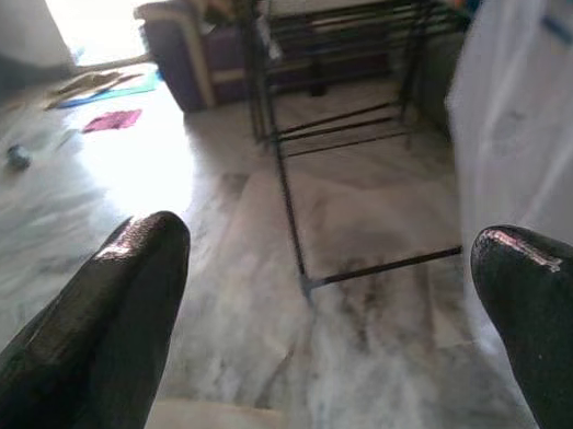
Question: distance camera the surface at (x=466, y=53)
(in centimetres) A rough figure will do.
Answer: 57

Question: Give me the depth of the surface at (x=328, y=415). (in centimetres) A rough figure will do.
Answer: 85

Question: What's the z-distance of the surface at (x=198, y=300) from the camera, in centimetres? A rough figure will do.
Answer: 113

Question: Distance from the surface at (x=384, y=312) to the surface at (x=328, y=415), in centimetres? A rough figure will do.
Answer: 27

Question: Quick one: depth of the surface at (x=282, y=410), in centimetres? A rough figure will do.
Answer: 87

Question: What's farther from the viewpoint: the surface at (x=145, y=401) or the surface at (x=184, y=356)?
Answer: surface at (x=184, y=356)

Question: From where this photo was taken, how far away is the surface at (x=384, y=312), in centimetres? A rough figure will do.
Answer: 102

